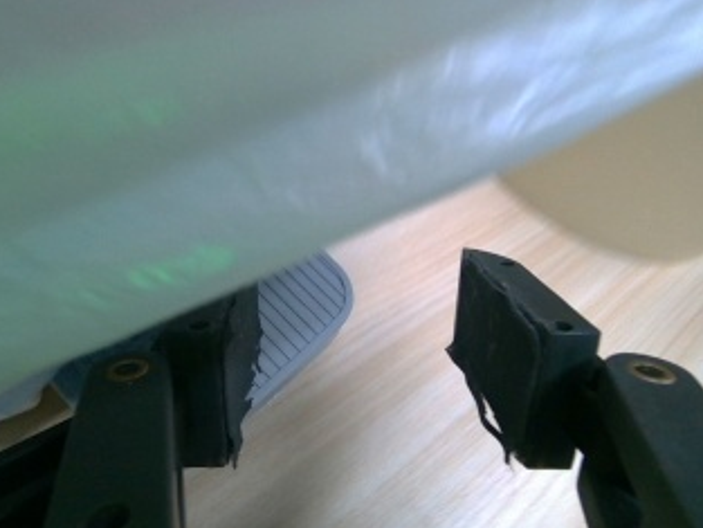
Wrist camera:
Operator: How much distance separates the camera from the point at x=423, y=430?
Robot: ~14cm
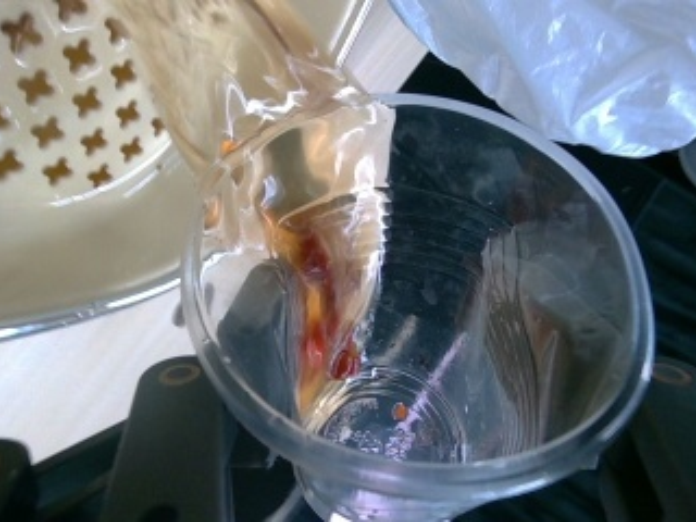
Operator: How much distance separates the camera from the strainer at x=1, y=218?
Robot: ~11cm
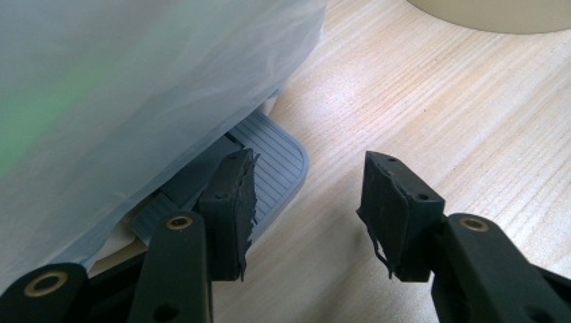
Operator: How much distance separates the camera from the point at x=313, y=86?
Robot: ~16cm
